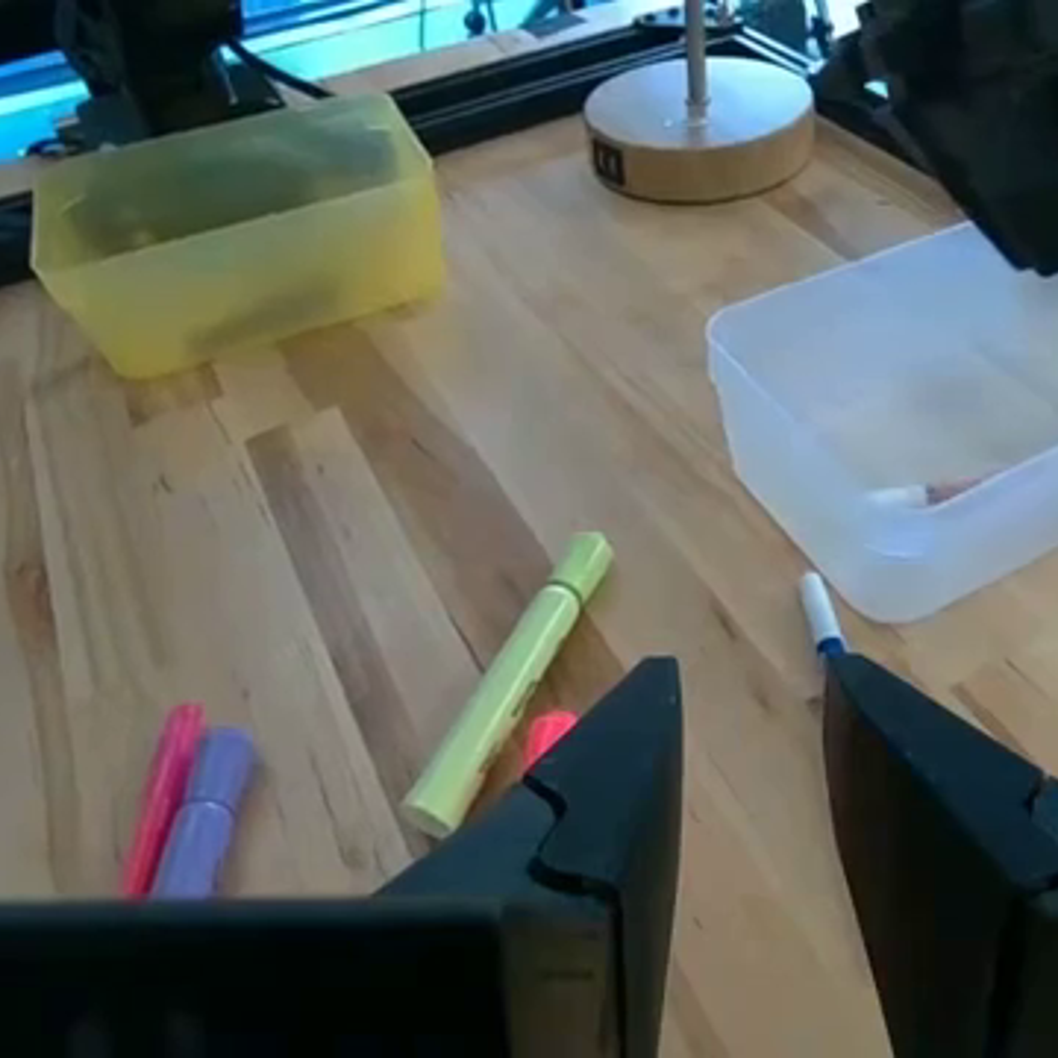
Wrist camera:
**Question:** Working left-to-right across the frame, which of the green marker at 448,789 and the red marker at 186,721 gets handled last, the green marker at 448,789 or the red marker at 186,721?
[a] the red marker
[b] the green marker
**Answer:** [b]

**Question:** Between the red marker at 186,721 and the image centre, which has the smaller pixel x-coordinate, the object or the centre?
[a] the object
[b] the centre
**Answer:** [a]

